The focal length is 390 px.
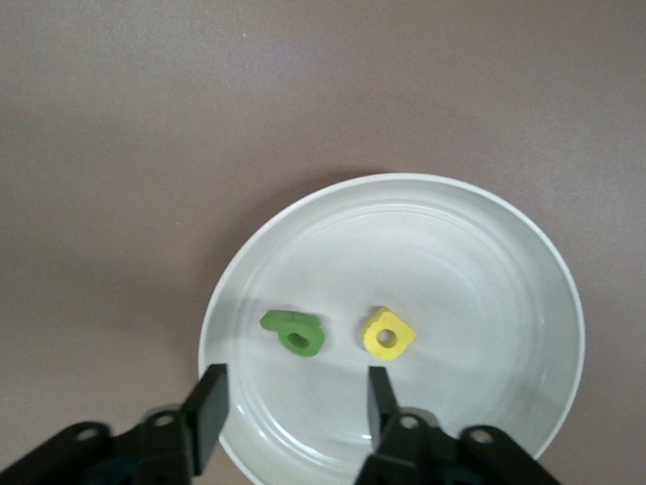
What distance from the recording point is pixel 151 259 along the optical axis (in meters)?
0.207

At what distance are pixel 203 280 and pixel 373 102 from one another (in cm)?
12.9

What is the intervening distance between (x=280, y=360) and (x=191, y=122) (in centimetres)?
13.4

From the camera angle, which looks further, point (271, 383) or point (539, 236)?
point (271, 383)

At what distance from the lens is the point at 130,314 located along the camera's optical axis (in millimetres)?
213

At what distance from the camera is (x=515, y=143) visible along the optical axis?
20.5cm

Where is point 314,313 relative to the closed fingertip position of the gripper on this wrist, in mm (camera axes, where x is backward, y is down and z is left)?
(-49, -22, -5)

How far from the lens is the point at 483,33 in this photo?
0.633 ft

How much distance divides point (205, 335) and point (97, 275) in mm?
71

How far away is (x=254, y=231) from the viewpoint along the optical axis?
207 mm

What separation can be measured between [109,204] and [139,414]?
0.402ft

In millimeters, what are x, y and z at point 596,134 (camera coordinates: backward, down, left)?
(-206, -58, -144)

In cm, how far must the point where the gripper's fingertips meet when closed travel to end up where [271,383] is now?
6.2

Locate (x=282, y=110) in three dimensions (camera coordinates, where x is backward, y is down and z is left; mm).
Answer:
(-196, -67, 22)

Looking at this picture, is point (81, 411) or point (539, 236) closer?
point (539, 236)

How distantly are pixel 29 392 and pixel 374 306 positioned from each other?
0.660 ft

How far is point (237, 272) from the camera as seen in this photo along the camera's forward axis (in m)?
0.190

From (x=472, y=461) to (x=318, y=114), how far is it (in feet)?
0.527

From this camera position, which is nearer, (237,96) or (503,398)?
(237,96)

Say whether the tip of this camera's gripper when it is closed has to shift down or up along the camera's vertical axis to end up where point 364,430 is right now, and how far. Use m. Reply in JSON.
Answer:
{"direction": "down", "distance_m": 0.051}

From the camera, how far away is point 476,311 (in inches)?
8.51

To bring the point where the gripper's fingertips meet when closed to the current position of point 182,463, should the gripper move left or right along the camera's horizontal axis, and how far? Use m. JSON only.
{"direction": "left", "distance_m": 0.023}

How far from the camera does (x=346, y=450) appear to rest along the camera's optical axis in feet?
0.763

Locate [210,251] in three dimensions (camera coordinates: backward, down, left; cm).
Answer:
(-20.8, 0.4, 6.1)

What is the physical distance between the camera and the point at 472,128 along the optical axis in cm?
20.2
